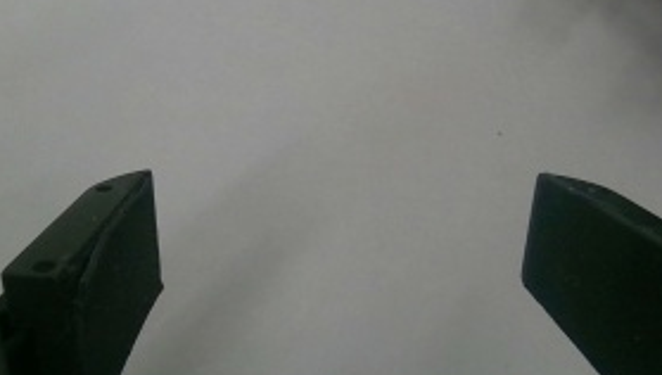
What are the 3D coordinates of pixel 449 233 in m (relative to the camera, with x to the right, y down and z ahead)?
(0.043, 0.017, 0.193)

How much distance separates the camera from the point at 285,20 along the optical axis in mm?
214

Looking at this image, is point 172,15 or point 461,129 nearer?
point 172,15

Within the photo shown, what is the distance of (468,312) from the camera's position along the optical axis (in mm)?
181

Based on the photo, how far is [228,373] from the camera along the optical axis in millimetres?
145

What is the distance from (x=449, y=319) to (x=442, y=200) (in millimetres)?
45

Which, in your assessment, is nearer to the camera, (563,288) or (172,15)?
(563,288)

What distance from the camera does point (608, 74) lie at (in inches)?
10.73

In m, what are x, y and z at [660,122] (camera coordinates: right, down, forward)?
(0.163, -0.032, 0.269)

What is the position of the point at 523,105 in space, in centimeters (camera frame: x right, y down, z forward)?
(8.6, -3.7, 24.0)

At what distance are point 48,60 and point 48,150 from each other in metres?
0.036

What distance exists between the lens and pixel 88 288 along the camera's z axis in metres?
0.067

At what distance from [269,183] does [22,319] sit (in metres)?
0.116

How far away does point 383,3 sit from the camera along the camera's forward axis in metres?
0.239

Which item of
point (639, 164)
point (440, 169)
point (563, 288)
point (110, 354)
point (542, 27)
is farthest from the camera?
point (542, 27)

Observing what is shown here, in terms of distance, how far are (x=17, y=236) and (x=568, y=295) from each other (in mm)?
140

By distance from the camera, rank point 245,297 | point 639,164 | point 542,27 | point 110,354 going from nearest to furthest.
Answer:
point 110,354, point 245,297, point 639,164, point 542,27

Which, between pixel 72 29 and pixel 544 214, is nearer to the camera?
pixel 544 214

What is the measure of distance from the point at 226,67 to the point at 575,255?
141 millimetres

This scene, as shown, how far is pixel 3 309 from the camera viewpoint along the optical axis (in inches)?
2.58

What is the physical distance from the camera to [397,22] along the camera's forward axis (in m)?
0.237

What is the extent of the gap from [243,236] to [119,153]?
4.9 cm

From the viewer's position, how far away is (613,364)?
3.28 inches
